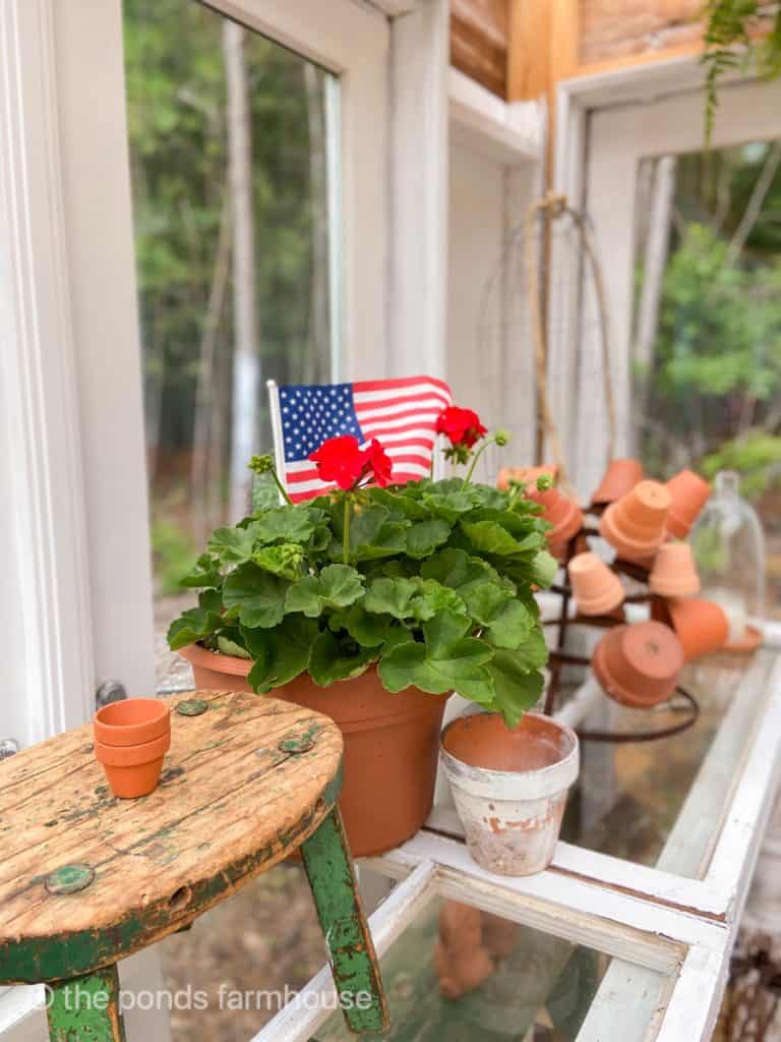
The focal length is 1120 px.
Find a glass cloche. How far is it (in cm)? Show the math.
Pixel: (731, 554)
Edge pixels: (723, 470), (741, 641)
Apparent size = sqrt((741 - 723)^2 + (641 - 470)^2) = 172 px
True size ≈ 23.7 cm
Depth = focal length * true size / apparent size = 1120 * 23.7 / 172 = 154.3 cm
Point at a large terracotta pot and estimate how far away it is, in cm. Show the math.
Pixel: (369, 744)
Edge pixels: (191, 644), (431, 800)
Apparent size = sqrt((431 - 191)^2 + (800 - 644)^2) = 286 px
True size ≈ 22.8 cm
Depth = focal length * true size / apparent size = 1120 * 22.8 / 286 = 89.3 cm
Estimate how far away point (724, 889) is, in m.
0.903
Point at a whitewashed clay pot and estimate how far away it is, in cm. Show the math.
Pixel: (511, 786)
Edge pixels: (500, 714), (519, 873)
Apparent size = sqrt((519 - 500)^2 + (873 - 714)^2) = 160 px
True size ≈ 13.0 cm
Depth = focal length * true size / apparent size = 1120 * 13.0 / 160 = 91.0 cm
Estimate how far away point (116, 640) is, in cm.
98.6
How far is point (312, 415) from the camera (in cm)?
101.6
